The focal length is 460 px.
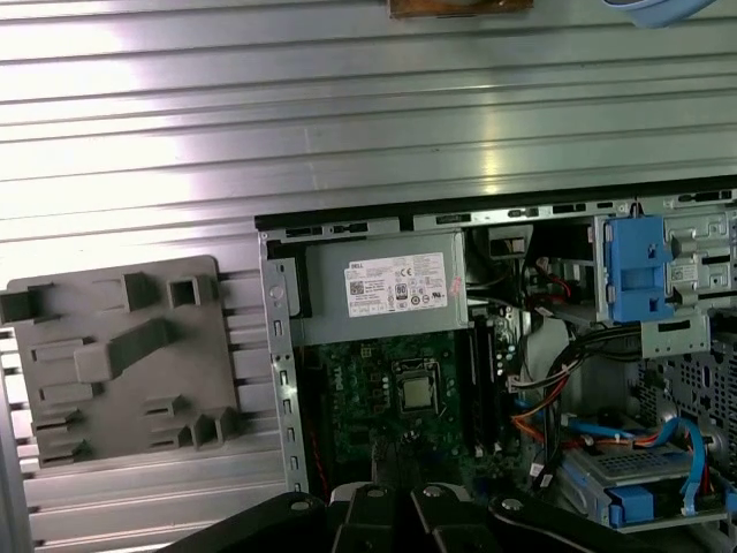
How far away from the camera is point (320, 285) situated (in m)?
0.350

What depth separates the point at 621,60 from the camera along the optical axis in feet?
1.687

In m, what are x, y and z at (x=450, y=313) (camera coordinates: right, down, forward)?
(0.066, 0.024, 0.360)

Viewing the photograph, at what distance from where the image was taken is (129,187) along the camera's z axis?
484 mm

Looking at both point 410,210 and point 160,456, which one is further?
point 160,456

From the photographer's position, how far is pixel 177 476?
512mm

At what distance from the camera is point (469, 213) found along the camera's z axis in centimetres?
34.4

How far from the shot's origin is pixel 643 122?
20.51 inches

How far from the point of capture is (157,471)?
1.672ft

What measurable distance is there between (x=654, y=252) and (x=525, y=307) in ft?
0.505

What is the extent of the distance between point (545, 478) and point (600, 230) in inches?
10.10

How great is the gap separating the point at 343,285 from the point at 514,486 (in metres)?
0.347

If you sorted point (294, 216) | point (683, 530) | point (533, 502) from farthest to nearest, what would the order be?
point (683, 530)
point (294, 216)
point (533, 502)

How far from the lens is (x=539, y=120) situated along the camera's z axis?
51.2 cm

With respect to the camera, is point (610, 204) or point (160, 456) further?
point (160, 456)

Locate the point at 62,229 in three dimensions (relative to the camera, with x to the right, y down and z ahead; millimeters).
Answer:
(-324, -56, 481)

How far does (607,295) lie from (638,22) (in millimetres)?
214

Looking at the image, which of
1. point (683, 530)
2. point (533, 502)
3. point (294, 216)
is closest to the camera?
point (533, 502)

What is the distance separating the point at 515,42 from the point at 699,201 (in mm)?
268

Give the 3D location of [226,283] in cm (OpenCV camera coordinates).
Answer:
(-15.4, 0.1, 49.9)

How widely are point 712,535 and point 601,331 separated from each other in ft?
0.705

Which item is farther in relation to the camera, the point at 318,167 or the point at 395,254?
the point at 318,167

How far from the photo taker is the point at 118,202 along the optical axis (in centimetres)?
48.4
